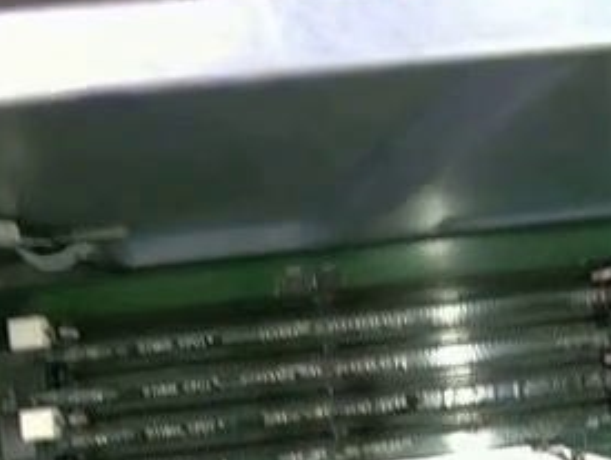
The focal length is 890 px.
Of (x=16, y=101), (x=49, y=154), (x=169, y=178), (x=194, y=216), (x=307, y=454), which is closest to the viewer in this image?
(x=16, y=101)

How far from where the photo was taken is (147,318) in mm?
207

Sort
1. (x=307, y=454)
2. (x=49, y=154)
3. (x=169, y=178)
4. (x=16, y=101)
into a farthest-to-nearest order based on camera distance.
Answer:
(x=307, y=454), (x=169, y=178), (x=49, y=154), (x=16, y=101)

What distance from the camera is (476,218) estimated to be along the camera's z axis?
0.22 m

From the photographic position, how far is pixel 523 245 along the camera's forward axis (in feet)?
0.75

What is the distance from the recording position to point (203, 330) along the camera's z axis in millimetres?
209

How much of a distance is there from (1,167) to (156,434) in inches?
3.69

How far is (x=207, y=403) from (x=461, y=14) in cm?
15.0

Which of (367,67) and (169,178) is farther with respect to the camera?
(169,178)

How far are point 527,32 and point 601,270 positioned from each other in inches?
6.62

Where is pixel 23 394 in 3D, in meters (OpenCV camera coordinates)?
(-0.061, 0.035, 0.183)

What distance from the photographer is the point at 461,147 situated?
15.1 centimetres

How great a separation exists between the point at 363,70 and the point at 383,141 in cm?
7.0

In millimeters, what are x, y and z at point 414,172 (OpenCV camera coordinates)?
(19, -10, 164)

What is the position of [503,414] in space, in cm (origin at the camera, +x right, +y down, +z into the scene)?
(4.7, 4.5, 22.0)

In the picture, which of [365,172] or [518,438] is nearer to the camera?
[365,172]

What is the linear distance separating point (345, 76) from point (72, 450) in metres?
0.15

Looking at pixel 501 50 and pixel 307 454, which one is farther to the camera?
pixel 307 454

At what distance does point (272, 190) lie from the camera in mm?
164

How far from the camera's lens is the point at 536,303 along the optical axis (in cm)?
22.7

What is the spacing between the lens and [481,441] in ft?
0.71

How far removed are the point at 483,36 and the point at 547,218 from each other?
16.1 centimetres

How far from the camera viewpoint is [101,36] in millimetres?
66
